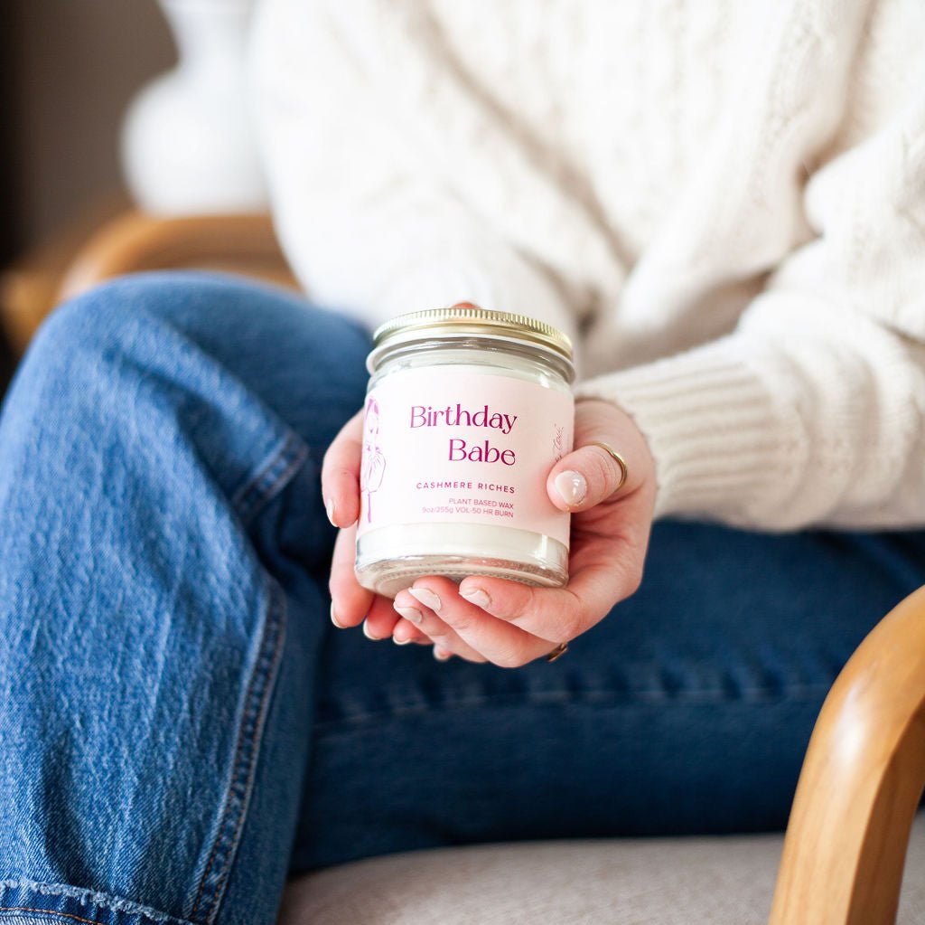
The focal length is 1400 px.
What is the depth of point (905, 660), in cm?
44.4
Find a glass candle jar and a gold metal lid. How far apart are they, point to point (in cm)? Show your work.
Glass candle jar: at (464, 450), depth ≈ 48.1 cm
Gold metal lid: at (469, 328), depth ≈ 49.4 cm
Difference across the image ≈ 4.3 cm
Depth difference = 49.4 - 48.1 = 1.3 cm
Distance = sqrt(difference across the image^2 + depth difference^2) = sqrt(4.3^2 + 1.3^2) = 4.5 cm
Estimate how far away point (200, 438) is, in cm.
57.3
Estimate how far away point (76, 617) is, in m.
0.525
